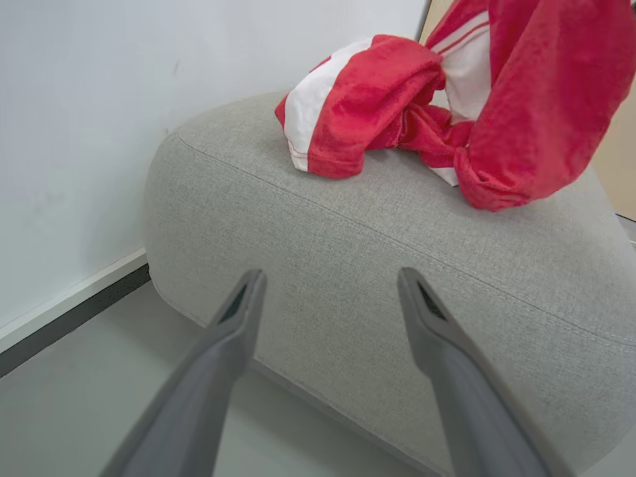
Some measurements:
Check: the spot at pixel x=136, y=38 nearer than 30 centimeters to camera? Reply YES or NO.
NO.
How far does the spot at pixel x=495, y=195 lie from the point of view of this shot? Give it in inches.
10.6 inches, roughly.
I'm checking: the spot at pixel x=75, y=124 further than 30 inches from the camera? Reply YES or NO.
NO.
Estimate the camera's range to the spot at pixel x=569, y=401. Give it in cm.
About 23.3 centimeters from the camera.
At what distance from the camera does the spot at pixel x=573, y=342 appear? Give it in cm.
About 23.3 centimeters from the camera.
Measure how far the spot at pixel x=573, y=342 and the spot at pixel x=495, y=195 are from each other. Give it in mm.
About 128 millimeters.
